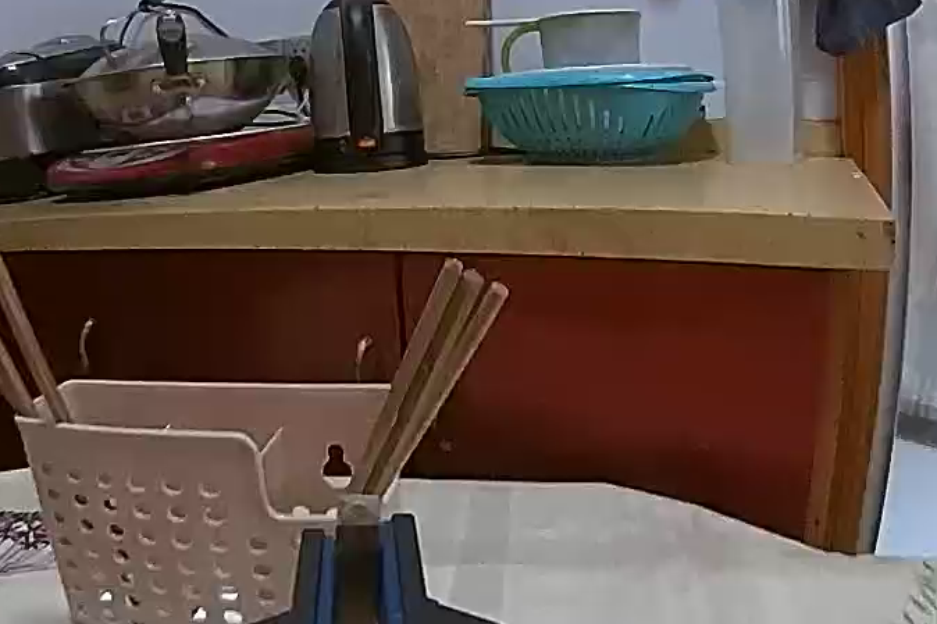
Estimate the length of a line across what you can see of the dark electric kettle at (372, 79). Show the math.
True size ≈ 13.5 cm
Opposite edges: (310, 84), (416, 77)
Size in pixels = √((416 − 310)² + (84 − 77)²) = 106 px
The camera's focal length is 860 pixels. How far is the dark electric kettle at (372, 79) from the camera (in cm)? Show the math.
Depth = focal length × true size ÷ size in pixels = 860 × 13.5 ÷ 106 = 109.5 cm
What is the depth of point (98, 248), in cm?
88.6
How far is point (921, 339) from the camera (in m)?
1.167
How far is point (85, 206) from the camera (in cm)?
98.3
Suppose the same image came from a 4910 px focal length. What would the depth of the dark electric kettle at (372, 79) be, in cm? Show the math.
Depth = focal length × true size ÷ size in pixels = 4910 × 13.5 ÷ 106 = 625.3 cm
